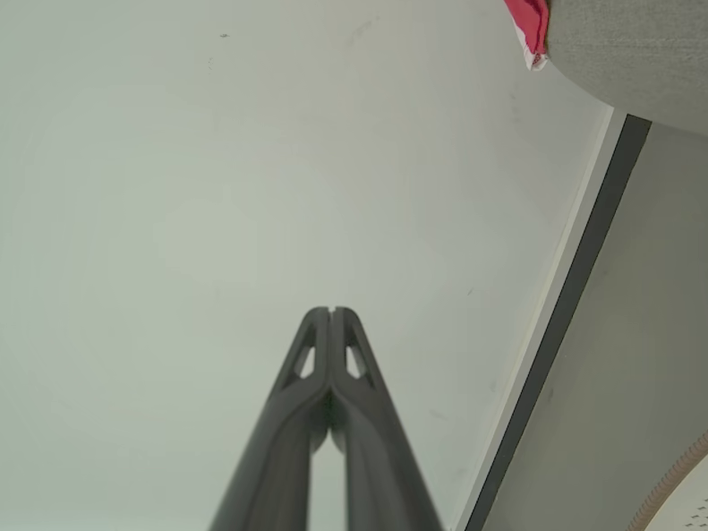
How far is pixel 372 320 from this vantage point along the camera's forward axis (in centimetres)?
74.0

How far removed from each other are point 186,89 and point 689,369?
72.7 cm

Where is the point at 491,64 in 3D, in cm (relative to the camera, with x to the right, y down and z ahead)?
(17.8, -26.1, 58.7)

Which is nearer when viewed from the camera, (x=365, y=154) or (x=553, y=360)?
(x=365, y=154)

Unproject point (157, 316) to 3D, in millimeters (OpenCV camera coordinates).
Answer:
(-322, 82, 695)

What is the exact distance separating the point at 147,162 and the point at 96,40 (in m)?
0.151

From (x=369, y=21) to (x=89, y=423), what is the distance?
2.696 feet

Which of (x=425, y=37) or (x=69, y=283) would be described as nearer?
(x=425, y=37)

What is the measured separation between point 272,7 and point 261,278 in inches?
14.42

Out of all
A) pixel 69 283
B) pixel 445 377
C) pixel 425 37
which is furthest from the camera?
pixel 445 377

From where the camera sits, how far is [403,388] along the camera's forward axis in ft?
2.678

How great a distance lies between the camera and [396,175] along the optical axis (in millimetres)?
636

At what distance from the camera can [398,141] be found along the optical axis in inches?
24.25

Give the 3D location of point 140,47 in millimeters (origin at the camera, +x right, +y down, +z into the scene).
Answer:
(-261, -265, 530)

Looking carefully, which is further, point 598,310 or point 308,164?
point 598,310

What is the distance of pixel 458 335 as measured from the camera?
775mm

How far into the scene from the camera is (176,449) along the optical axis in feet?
2.718

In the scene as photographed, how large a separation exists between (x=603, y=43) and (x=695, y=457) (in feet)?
1.162

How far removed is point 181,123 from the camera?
0.574 metres

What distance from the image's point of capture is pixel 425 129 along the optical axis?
61.3 cm

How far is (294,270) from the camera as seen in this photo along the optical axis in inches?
27.02

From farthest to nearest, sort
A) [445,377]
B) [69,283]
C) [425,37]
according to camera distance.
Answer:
[445,377] > [69,283] > [425,37]

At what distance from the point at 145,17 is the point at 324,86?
8.87 inches
